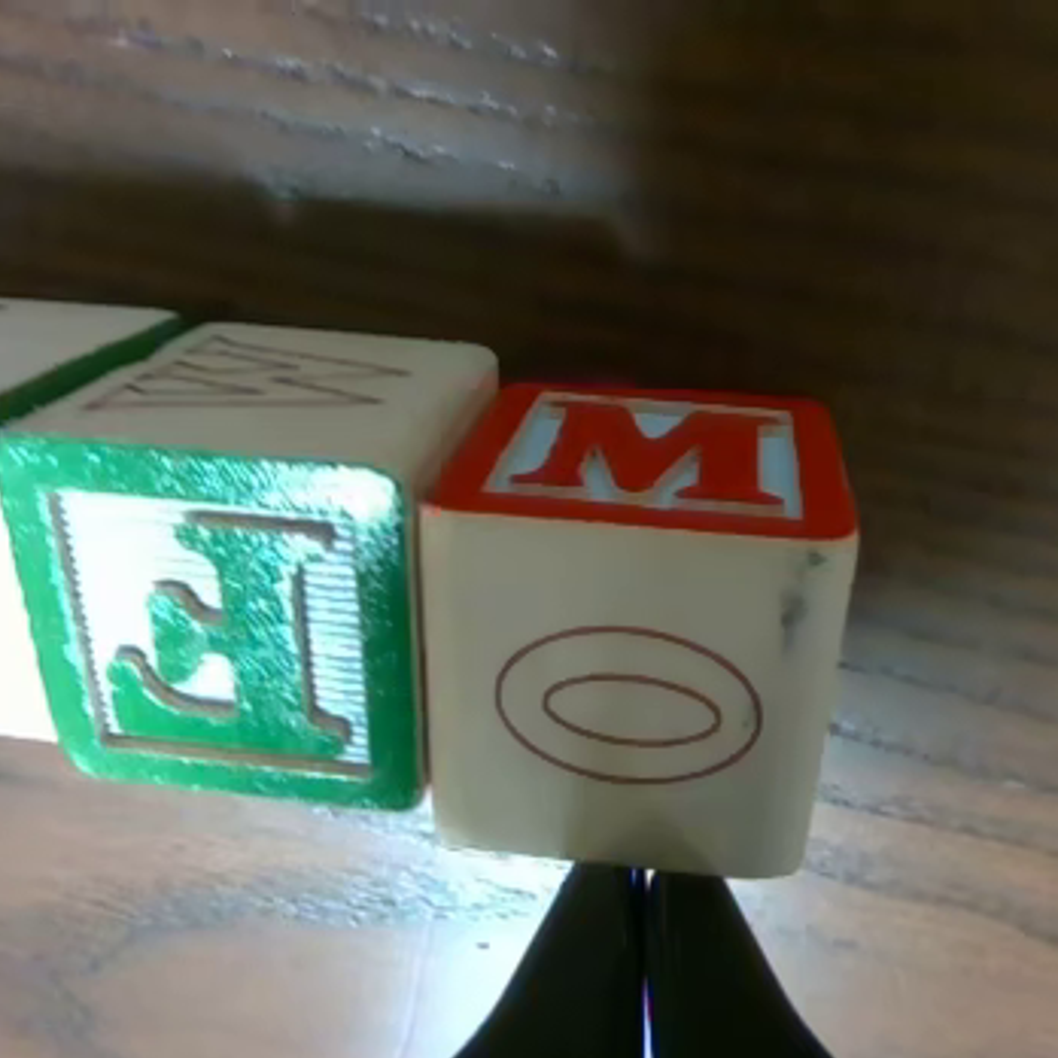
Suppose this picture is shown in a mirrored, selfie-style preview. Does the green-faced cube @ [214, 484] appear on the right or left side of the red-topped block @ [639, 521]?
right

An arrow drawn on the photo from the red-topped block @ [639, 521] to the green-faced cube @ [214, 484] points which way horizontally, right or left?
left

